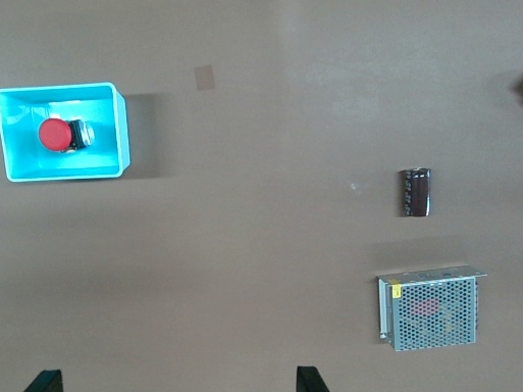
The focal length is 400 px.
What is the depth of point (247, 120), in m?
0.52
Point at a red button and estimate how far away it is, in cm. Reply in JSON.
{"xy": [55, 136], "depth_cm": 45.7}
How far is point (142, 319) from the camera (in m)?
0.58
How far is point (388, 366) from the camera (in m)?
0.58
